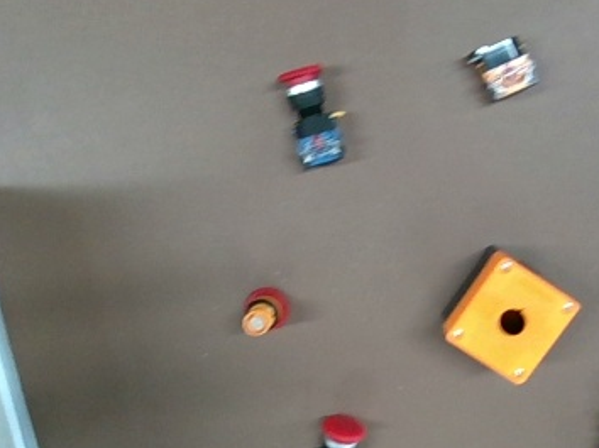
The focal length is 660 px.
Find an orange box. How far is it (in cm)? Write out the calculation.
Location: (508, 315)
Endpoints: (479, 360), (536, 274)
Apparent span = sqrt((536 - 479)^2 + (360 - 274)^2) = 103 px
Physical span: about 7.9 cm
Distance = focal length * physical span / apparent span = 660 * 7.9 / 103 = 50.6 cm
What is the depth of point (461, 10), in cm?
52.0
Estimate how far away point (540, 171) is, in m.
0.54
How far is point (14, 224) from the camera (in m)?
0.57
